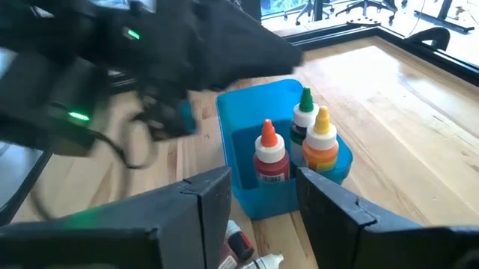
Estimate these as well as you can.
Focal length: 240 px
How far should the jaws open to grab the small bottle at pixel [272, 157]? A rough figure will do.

Roughly 3 centimetres.

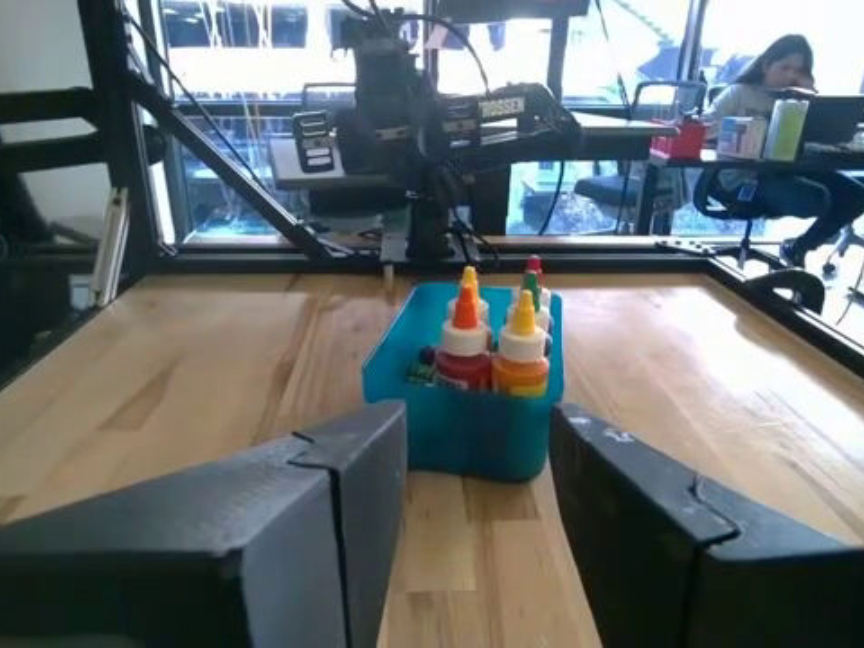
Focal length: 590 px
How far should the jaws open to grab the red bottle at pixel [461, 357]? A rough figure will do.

Roughly 3 centimetres.

